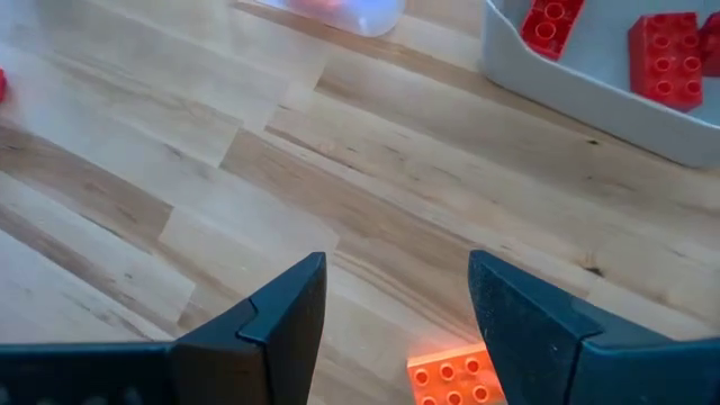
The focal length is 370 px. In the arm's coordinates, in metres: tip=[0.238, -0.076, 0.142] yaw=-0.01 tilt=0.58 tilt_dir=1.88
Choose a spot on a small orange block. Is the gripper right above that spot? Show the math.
Small orange block: at (453, 377)
Where the gripper would land: (426, 270)
Gap right in the picture ≈ 0.016 m
Gap up in the picture ≈ -0.064 m
Picture right, in the arm's axes = (cos(yaw), sin(yaw)) = (cos(-0.01), sin(-0.01)) = (1.000, -0.010)
Picture up, in the arm's axes = (-sin(yaw), cos(yaw)) = (0.010, 1.000)
Move = gap right × picture right + gap up × picture up = 0.016 × (1.000, -0.010) + (-0.064) × (0.010, 1.000) = (0.015, -0.064) m
Goal = tip + move = (0.238, -0.076) + (0.015, -0.064) = (0.253, -0.140) m
Distance to move = √(0.015² + (-0.064)²) = 0.066 m
Lined up (within 0.02 m)? 0.066 ≥ 0.02, so no
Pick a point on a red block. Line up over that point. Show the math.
Red block: at (664, 38)
Where the gripper would land: (426, 270)
Gap right in the picture ≈ 0.161 m
Gap up in the picture ≈ 0.152 m
Picture right, in the arm's axes = (cos(yaw), sin(yaw)) = (cos(-0.01), sin(-0.01)) = (1.000, -0.010)
Picture up, in the arm's axes = (-sin(yaw), cos(yaw)) = (0.010, 1.000)
Move = gap right × picture right + gap up × picture up = 0.161 × (1.000, -0.010) + 0.152 × (0.010, 1.000) = (0.163, 0.150) m
Goal = tip + move = (0.238, -0.076) + (0.163, 0.150) = (0.401, 0.074) m
Distance to move = √(0.163² + 0.150²) = 0.222 m
Already lined up (within 0.02 m)? 0.222 ≥ 0.02, so no
